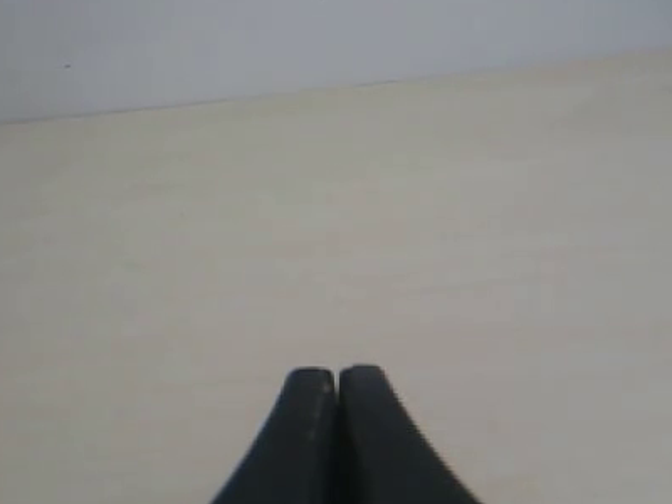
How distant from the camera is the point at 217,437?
375 mm

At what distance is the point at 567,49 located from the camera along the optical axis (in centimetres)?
68.8

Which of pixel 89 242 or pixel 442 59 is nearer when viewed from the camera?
pixel 89 242

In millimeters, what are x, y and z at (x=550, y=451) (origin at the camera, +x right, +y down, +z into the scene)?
(91, 84, 361)

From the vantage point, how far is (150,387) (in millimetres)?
404

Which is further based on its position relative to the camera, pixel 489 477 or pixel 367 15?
pixel 367 15

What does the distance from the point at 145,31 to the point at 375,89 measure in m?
0.19

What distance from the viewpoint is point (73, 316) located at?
1.485 ft

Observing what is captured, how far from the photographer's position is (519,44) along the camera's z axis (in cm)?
67.8

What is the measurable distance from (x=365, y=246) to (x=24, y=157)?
0.28 meters

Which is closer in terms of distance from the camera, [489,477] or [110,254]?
[489,477]

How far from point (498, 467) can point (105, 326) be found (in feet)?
0.71

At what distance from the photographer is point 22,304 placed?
46.3 centimetres

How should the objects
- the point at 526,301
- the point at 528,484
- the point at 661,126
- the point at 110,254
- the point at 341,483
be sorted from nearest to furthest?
the point at 341,483, the point at 528,484, the point at 526,301, the point at 110,254, the point at 661,126

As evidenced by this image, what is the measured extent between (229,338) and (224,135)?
238 mm

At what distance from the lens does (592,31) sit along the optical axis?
0.68 m

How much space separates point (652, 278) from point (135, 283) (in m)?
0.29

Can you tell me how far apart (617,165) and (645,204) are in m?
0.05

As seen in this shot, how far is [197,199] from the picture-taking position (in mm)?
548

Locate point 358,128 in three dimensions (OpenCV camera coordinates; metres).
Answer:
(0.017, -0.093, 0.622)

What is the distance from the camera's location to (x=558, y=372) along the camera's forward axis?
399mm

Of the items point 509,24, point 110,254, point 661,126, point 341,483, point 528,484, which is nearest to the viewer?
point 341,483

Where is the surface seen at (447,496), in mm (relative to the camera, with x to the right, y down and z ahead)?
(11, 24, 84)
